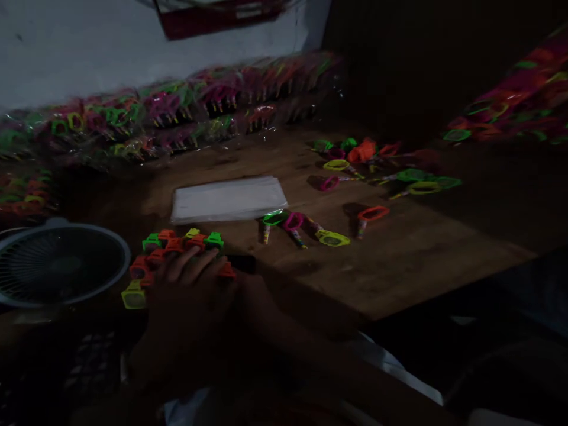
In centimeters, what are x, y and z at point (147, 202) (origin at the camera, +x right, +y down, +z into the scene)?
(-37.2, -3.9, 43.1)

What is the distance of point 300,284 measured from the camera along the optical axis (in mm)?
351

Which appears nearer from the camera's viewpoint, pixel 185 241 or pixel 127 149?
pixel 185 241

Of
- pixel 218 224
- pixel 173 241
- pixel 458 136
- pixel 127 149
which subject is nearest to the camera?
pixel 173 241

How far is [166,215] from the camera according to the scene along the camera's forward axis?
1.330 feet

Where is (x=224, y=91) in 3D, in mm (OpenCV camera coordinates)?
(-159, -445, 470)

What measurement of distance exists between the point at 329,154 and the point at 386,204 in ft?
0.77

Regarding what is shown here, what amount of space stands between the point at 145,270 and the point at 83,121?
0.52 metres

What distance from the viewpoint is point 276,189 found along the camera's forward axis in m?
0.48

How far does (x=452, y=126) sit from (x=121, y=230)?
0.96m

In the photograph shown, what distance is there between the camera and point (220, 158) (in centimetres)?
56.4

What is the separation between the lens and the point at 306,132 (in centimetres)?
67.3

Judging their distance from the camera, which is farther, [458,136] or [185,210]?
[458,136]

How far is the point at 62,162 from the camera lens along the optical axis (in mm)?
372

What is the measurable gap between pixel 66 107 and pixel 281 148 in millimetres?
602

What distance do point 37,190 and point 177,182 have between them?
0.33 metres

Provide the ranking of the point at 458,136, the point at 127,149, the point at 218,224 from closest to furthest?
1. the point at 218,224
2. the point at 127,149
3. the point at 458,136

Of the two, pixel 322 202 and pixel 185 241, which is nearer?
pixel 185 241

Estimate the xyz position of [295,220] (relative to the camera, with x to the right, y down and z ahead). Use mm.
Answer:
(21, 21, 429)

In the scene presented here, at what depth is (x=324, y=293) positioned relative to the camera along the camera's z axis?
349mm

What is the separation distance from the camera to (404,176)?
502 millimetres

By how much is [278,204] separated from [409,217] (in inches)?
10.68

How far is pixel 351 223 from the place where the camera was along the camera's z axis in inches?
17.68
